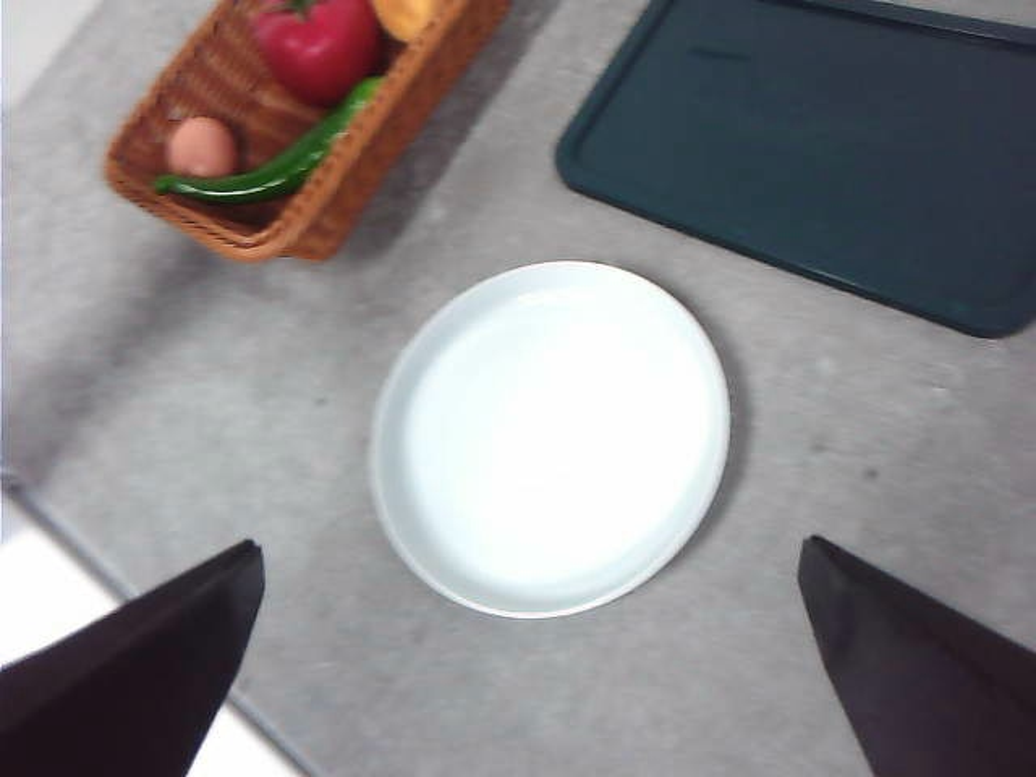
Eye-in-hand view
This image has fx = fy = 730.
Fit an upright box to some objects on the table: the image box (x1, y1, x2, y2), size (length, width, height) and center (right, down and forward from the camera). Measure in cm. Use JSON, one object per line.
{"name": "white plate", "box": [372, 262, 730, 618], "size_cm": [18.5, 18.4, 1.5], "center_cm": [1.3, 2.2, 38.2]}

